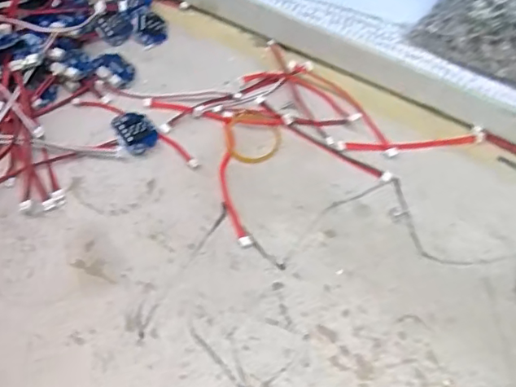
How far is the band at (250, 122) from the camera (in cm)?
31.6
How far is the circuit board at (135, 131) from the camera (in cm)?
31.3
